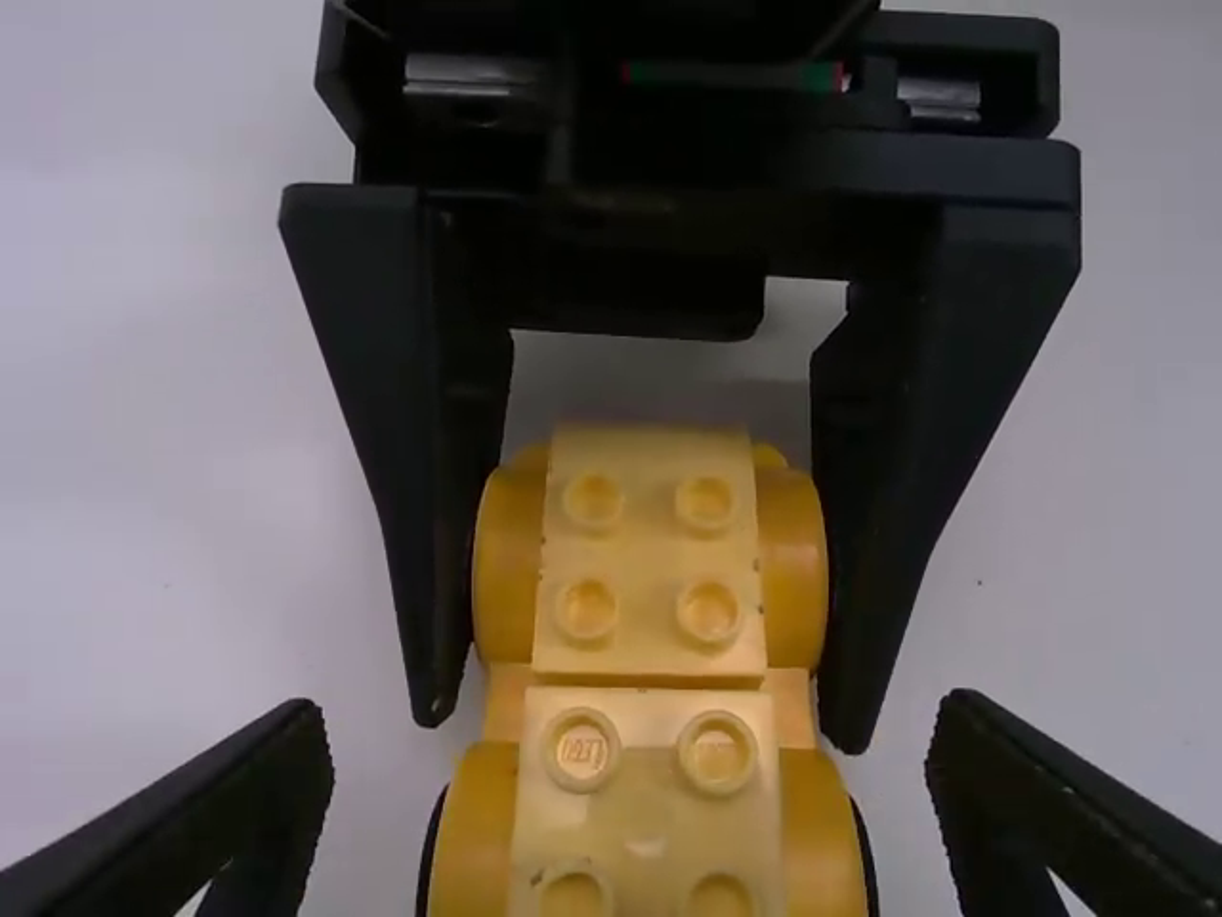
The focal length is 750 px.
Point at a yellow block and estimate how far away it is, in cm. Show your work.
Location: (646, 784)
Edge pixels: (518, 801), (779, 801)
Apparent size = 779 - 518 = 261 px
Real size ≈ 3.3 cm
Distance = focal length * real size / apparent size = 750 * 3.3 / 261 = 9.5 cm
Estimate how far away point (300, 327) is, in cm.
18.1
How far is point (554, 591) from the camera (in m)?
0.106
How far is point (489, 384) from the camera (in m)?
0.126
